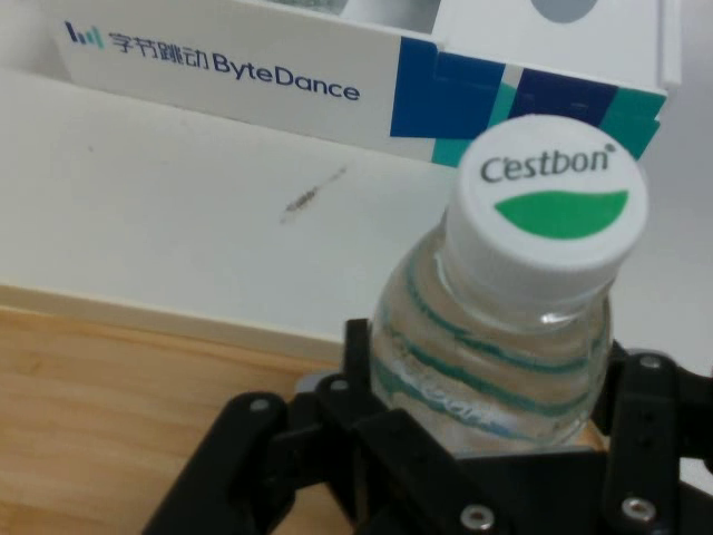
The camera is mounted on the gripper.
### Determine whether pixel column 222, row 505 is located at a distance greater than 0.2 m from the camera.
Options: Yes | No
No

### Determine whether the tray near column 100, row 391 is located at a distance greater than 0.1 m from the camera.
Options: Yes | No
Yes

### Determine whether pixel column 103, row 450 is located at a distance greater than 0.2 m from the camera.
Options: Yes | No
Yes

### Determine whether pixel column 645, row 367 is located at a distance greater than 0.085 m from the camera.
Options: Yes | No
Yes

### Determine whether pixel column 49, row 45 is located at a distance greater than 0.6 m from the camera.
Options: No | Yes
No

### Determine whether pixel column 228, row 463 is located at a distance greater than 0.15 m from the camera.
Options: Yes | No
No

